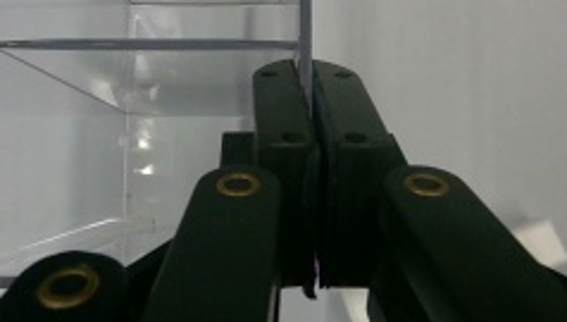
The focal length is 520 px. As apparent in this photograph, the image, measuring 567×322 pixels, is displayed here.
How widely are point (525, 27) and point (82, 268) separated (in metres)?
0.236

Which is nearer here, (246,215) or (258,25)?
(246,215)

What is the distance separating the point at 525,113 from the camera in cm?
23.8

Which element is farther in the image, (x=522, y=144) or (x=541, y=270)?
(x=522, y=144)

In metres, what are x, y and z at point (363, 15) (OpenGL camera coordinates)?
(0.039, 0.072, -0.252)

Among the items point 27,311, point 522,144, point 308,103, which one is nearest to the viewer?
point 27,311

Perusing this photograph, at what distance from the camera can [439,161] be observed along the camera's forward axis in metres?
0.241

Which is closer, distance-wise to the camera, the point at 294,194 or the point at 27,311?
the point at 27,311

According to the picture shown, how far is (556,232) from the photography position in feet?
0.760

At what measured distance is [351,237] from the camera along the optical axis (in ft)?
0.285

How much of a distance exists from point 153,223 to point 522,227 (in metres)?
0.165

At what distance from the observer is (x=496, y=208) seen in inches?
9.29

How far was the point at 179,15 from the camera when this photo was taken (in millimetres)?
256

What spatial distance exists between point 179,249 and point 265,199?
0.050ft

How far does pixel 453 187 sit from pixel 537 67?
0.189 meters

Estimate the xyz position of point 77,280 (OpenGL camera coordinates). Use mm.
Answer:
(-25, -15, -63)

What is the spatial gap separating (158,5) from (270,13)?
5.6cm

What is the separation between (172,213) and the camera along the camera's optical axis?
24.8 cm

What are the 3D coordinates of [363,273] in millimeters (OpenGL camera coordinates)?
(13, -19, -89)

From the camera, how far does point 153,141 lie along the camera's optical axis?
24.7 cm

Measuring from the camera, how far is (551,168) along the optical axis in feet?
0.768

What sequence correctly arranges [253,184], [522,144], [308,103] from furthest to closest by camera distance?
[522,144]
[308,103]
[253,184]

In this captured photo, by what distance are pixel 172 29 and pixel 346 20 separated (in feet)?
0.288
